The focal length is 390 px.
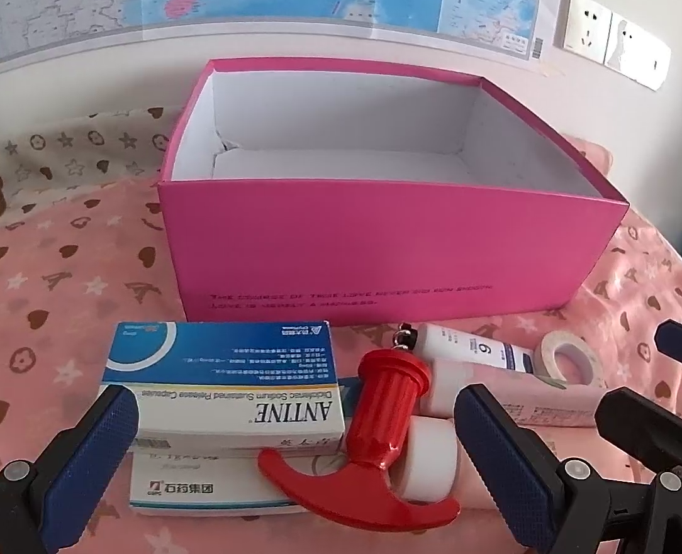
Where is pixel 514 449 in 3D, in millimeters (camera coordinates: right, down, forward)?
(42, 40, 79)

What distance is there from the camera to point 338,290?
0.216 meters

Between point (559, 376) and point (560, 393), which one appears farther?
point (559, 376)

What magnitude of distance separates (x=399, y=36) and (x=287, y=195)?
312mm

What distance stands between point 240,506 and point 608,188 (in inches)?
11.84

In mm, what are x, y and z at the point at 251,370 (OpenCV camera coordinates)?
(-39, 41, 162)

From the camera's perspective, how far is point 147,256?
0.268 m

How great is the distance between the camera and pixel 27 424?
152mm

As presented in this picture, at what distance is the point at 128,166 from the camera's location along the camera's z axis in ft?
1.207

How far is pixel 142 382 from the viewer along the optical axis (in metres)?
0.148

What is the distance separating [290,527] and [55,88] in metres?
0.482

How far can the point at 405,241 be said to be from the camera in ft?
0.649

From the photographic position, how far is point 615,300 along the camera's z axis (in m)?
0.288

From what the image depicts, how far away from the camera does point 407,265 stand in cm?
21.1

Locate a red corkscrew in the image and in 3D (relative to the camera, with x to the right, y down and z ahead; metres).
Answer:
(376, 437), at (0.016, 0.067, 0.151)

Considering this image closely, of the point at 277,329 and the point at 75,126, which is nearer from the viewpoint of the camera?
the point at 277,329

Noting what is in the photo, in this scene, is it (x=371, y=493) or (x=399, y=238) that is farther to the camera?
(x=399, y=238)

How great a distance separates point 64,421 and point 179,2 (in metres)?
0.386

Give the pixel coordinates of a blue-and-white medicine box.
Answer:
(221, 382)
